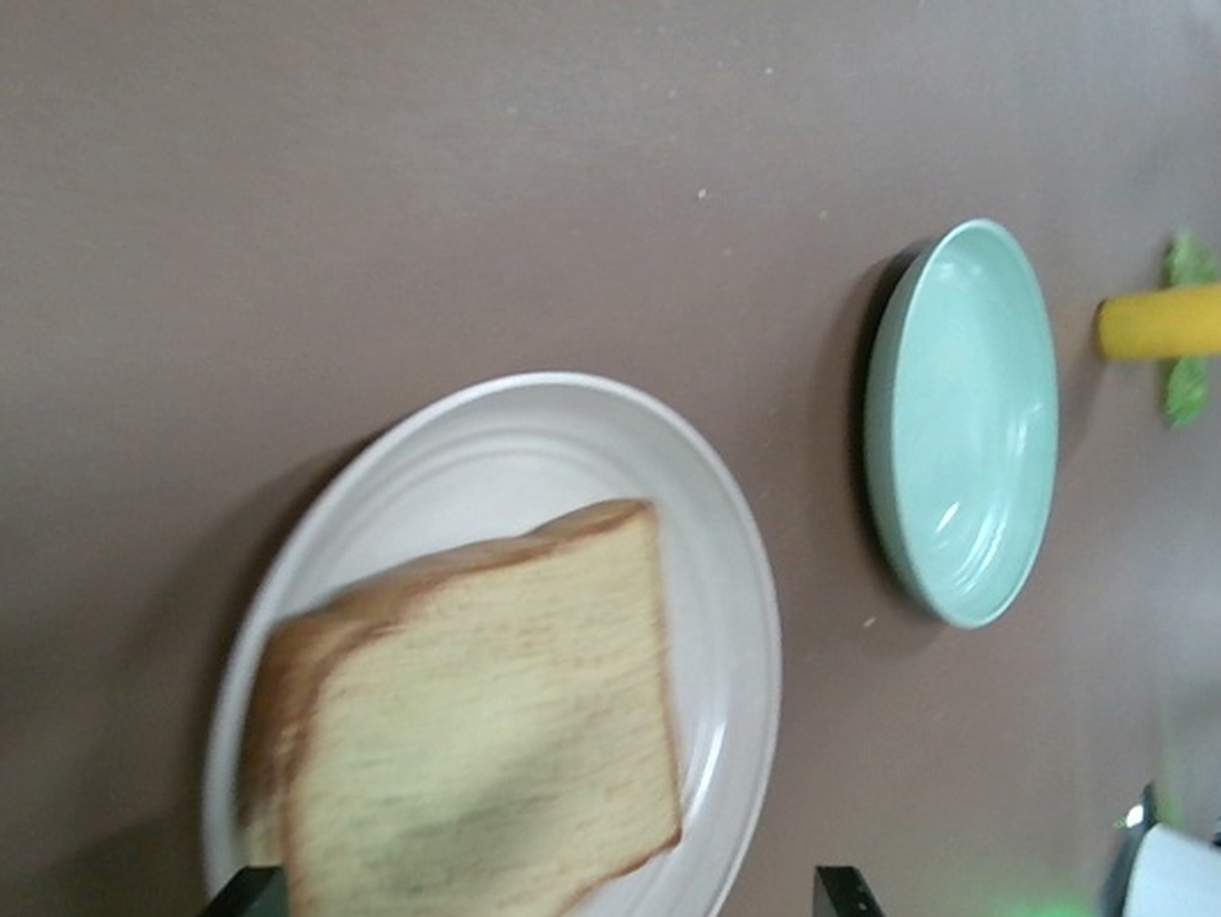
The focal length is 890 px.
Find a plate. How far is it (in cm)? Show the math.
Position in the image: (960, 377)
Endpoints: (960, 225), (960, 624)
Apparent size = 624 - 225 = 399 px
True size ≈ 19.7 cm
Distance = focal length × true size / apparent size = 890 × 19.7 / 399 = 43.9 cm
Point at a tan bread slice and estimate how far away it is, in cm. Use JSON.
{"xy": [461, 762], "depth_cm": 22.8}
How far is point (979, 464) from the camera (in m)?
0.495
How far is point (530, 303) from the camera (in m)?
0.270
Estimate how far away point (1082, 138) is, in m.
0.618
